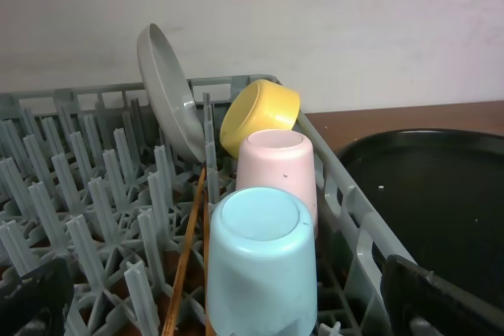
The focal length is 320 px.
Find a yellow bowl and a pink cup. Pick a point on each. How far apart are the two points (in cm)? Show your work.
Yellow bowl: at (264, 107), depth ≈ 36.1 cm
Pink cup: at (275, 162), depth ≈ 23.1 cm
Difference across the image ≈ 6.1 cm
Depth difference = 36.1 - 23.1 = 13.0 cm
Total distance = sqrt(difference across the image^2 + depth difference^2) = sqrt(6.1^2 + 13.0^2) = 14.4 cm
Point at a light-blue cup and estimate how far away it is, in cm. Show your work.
Location: (262, 289)
Edge pixels: (209, 262), (315, 262)
Apparent size = 315 - 209 = 106 px
Physical size ≈ 5.8 cm
Depth = focal length * physical size / apparent size = 320 * 5.8 / 106 = 17.5 cm
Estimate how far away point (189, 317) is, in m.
0.255
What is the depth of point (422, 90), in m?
0.630
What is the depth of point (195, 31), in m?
0.548
